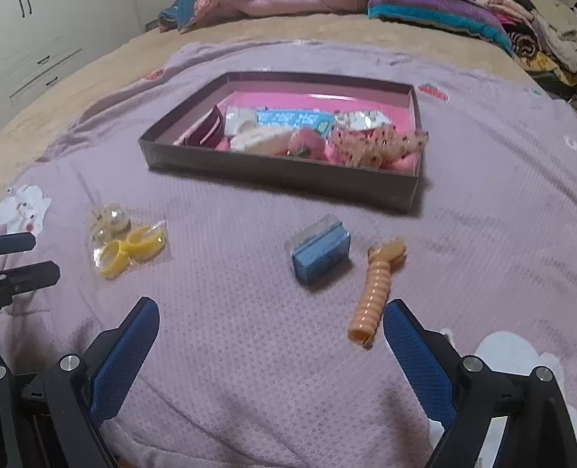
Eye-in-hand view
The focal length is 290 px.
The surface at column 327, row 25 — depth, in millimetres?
About 814 millimetres.
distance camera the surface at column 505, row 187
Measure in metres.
About 0.249 metres.
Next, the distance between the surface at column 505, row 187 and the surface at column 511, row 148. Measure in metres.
About 0.096 metres.
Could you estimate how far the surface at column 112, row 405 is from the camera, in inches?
About 2.5 inches.
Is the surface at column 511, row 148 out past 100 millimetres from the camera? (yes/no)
Yes.
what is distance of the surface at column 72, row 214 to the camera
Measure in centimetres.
About 27.8 centimetres.
